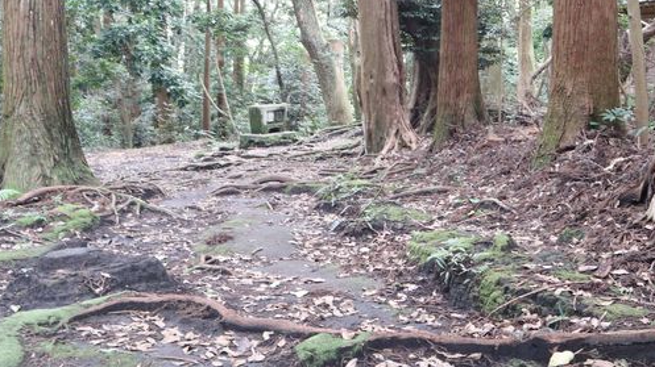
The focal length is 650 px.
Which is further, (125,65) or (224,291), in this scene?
(125,65)

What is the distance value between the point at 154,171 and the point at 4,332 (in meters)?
7.78

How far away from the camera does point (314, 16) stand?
745 inches

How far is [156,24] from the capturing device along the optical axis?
1595 centimetres

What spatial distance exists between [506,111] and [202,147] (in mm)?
7517

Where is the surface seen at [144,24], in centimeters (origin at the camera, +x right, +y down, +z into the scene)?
(-435, -383, 1552)

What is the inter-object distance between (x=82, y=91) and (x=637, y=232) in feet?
49.6

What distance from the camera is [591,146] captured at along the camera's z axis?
6.09m

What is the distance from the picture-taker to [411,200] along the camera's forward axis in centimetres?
729

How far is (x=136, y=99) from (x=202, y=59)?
288 cm

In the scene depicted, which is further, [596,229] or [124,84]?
[124,84]

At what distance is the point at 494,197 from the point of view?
6449mm

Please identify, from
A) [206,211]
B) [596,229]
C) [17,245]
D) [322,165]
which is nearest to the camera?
[596,229]

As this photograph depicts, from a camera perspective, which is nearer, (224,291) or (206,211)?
(224,291)

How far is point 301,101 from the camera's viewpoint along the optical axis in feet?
74.7

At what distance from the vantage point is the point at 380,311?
14.6 ft

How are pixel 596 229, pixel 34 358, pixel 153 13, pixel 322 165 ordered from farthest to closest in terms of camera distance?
pixel 153 13
pixel 322 165
pixel 596 229
pixel 34 358

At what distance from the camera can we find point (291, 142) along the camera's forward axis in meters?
15.3

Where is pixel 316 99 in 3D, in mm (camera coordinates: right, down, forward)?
(-368, -3173, 24031)

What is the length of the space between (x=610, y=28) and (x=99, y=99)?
16.6 m

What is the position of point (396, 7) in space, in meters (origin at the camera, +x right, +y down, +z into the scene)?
(1.15, -2.97, 10.59)

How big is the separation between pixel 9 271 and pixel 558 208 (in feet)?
14.6

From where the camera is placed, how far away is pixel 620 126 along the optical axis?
6254mm
